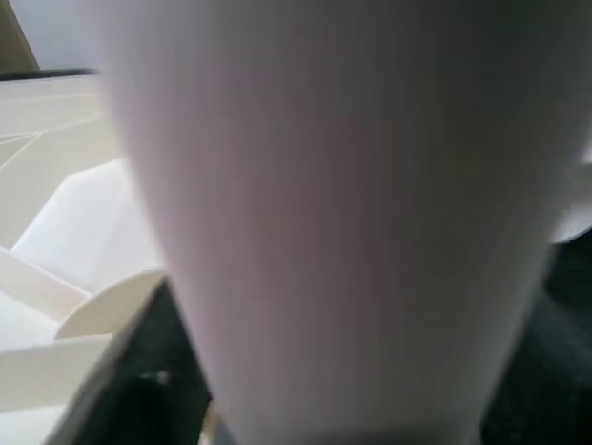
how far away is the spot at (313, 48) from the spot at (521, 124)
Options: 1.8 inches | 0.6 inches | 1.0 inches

1.0 inches

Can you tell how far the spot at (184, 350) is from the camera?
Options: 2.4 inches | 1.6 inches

2.4 inches

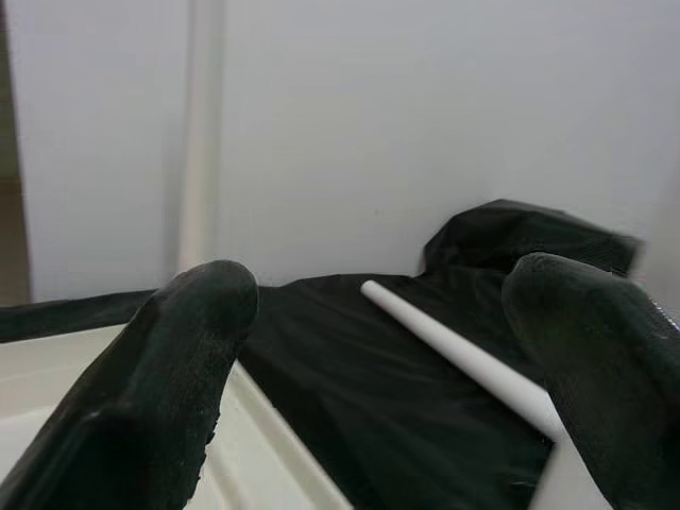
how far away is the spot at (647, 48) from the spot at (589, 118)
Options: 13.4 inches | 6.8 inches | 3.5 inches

6.8 inches

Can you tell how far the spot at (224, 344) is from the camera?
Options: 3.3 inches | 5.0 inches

3.3 inches

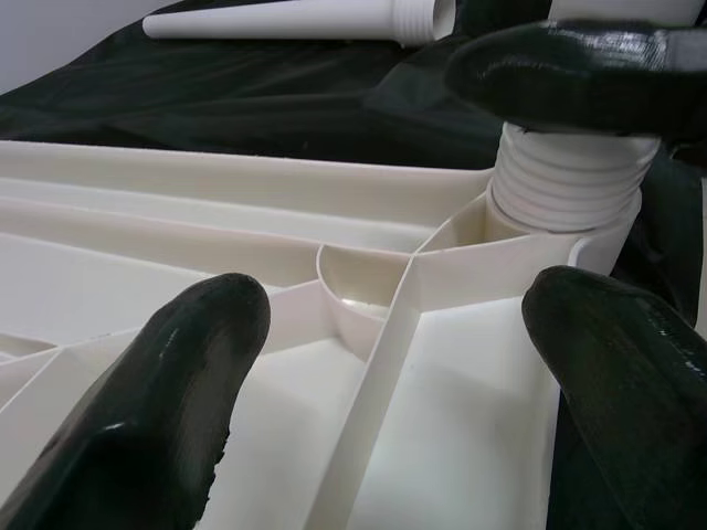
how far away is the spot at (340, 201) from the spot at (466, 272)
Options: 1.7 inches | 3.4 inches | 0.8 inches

3.4 inches

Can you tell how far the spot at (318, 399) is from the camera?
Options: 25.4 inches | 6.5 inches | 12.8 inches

6.5 inches

